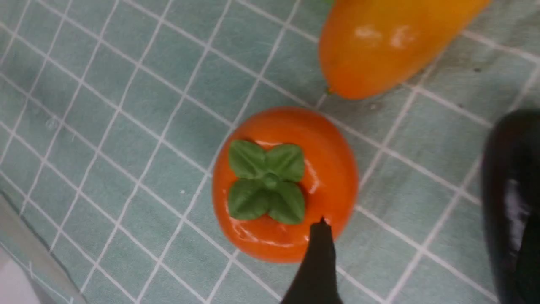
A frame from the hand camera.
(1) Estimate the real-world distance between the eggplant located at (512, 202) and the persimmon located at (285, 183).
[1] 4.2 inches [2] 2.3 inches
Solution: [1] 4.2 inches
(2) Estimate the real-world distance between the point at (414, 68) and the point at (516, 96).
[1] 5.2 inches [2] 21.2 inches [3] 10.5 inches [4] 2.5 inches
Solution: [4] 2.5 inches
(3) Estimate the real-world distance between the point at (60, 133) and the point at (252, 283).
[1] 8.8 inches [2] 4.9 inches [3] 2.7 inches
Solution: [1] 8.8 inches
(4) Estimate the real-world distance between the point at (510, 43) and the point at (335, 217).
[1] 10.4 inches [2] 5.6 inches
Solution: [2] 5.6 inches
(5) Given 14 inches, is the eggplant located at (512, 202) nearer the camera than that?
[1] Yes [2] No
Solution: [1] Yes
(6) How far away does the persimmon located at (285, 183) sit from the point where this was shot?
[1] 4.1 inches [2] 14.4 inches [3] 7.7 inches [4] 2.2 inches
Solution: [3] 7.7 inches
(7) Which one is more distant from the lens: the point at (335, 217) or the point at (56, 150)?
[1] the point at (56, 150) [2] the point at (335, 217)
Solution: [1] the point at (56, 150)
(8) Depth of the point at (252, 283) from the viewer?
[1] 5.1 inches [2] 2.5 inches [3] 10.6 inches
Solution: [3] 10.6 inches
